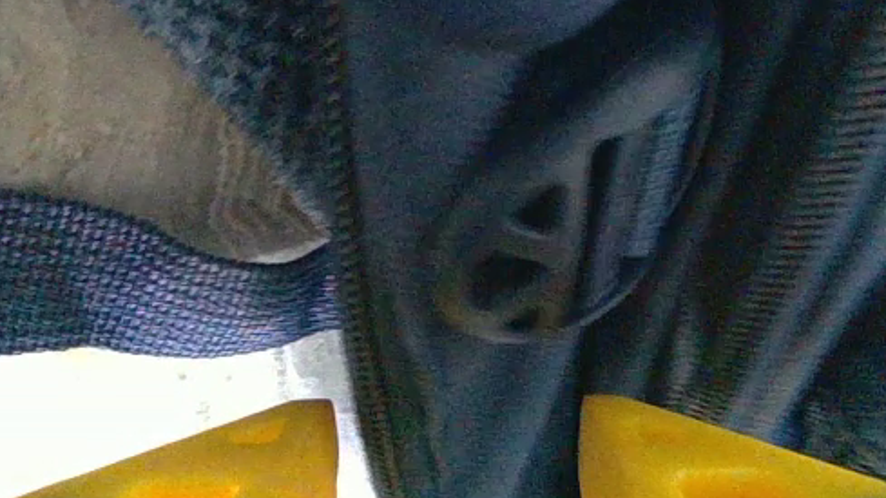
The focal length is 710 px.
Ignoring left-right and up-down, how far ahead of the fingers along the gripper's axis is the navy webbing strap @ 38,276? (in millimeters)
6 millimeters.

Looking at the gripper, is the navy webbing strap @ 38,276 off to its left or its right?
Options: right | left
left

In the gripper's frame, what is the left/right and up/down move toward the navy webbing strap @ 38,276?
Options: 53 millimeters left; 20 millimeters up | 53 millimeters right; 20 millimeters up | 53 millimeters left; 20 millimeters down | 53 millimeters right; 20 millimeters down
53 millimeters left; 20 millimeters up

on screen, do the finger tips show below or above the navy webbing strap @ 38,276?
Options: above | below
below

